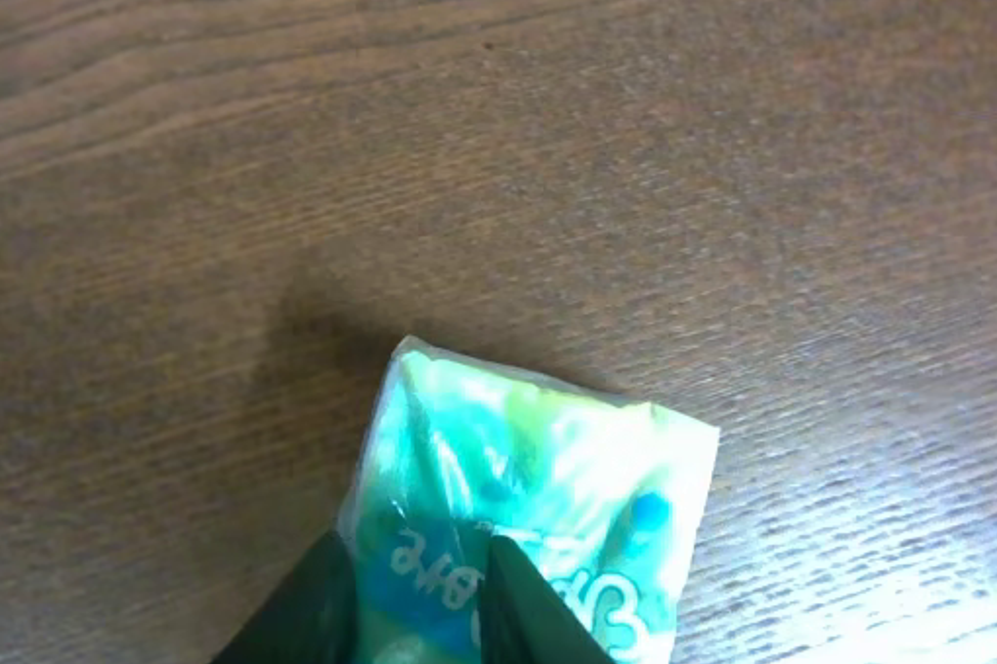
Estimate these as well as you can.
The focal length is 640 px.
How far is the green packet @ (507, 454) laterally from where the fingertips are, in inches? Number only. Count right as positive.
+0.6
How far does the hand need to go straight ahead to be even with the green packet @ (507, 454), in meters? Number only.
0.006
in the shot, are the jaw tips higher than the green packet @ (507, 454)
no
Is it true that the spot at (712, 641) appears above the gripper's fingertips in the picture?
no
